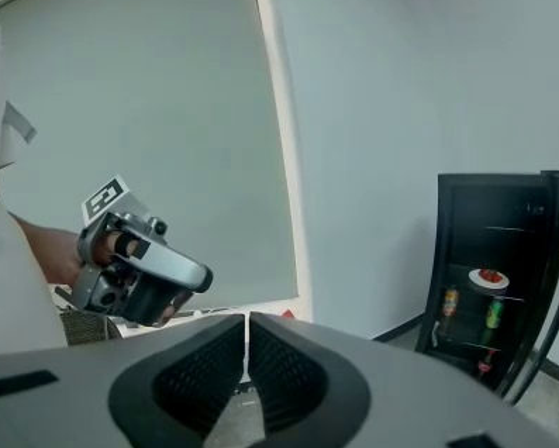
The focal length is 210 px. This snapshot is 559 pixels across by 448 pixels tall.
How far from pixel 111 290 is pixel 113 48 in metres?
1.092

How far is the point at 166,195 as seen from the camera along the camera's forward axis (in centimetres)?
81.5

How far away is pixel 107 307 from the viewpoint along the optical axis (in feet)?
0.607

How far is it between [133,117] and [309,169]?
78.5 centimetres

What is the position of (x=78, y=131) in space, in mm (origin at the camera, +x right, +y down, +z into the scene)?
(-852, -392, 626)

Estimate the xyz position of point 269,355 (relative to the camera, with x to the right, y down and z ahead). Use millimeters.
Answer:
(-3, 60, 88)

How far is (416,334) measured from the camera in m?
1.236

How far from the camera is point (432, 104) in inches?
40.50

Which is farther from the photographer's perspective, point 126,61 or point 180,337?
point 126,61

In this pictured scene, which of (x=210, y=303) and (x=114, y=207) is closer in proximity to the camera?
(x=114, y=207)

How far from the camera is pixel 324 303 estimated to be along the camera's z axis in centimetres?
102.2

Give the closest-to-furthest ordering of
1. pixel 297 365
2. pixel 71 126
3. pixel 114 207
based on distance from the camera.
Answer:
pixel 297 365 → pixel 114 207 → pixel 71 126

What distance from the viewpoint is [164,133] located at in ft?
2.502

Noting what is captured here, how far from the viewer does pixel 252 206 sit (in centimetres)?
93.7

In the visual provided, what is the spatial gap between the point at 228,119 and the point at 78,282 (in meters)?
0.842

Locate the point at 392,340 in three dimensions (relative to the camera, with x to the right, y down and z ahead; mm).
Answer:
(745, 756, 1242)

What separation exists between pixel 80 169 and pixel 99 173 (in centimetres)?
9.2

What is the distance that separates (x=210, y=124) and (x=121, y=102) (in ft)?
1.334

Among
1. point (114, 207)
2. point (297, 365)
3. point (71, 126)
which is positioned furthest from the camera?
point (71, 126)

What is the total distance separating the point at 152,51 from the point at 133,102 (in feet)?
0.834

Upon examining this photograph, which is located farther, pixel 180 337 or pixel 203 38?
pixel 203 38

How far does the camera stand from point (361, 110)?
90.5 cm

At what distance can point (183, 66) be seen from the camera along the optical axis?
727mm
